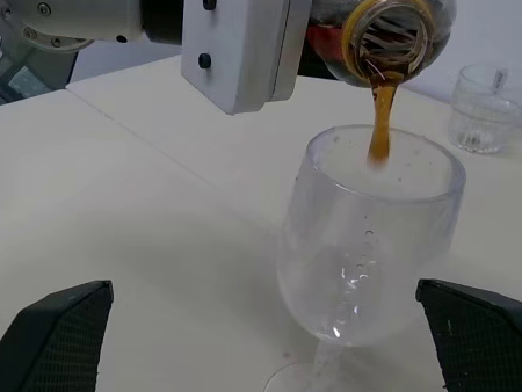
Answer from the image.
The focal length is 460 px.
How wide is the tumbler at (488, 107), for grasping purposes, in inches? 3.2 in
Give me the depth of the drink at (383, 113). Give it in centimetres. 17.5 cm
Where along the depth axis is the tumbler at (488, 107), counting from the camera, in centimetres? 52.1 cm
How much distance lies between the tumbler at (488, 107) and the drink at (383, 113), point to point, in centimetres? 44.0 cm
